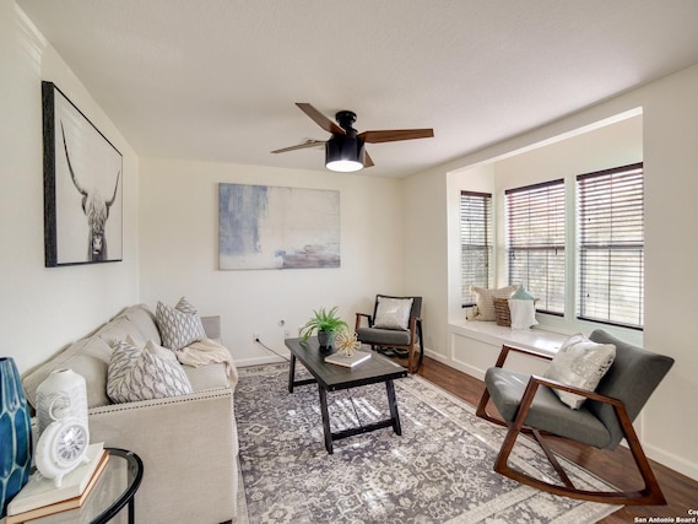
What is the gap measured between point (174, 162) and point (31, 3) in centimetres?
233

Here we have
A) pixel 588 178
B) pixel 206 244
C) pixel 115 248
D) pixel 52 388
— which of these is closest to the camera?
pixel 52 388

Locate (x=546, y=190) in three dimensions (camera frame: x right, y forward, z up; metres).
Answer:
(2.16, 3.59, 0.78)

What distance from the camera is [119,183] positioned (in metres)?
2.71

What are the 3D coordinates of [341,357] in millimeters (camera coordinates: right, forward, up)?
(-58, 2566, -752)

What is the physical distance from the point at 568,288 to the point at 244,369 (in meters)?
3.58

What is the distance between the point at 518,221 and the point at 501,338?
1560 millimetres

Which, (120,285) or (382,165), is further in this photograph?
(382,165)

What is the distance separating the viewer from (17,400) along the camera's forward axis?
980 mm

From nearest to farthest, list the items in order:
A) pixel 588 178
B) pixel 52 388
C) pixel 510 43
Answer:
pixel 52 388
pixel 510 43
pixel 588 178

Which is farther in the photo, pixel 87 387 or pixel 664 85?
pixel 664 85

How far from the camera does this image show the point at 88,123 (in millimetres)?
2006

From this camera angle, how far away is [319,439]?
7.58 ft

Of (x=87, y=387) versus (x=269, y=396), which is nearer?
(x=87, y=387)

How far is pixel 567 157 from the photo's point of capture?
3.36m

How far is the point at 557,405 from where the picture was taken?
6.33ft

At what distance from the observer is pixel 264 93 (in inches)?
85.8

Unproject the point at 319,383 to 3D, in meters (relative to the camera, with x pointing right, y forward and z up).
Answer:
(-0.20, 2.22, -0.83)

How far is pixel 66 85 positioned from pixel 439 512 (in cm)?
304

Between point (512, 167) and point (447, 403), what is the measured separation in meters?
2.87

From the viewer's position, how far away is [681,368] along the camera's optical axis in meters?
1.98

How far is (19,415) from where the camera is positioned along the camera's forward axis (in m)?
0.98

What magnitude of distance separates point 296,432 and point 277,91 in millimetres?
2391
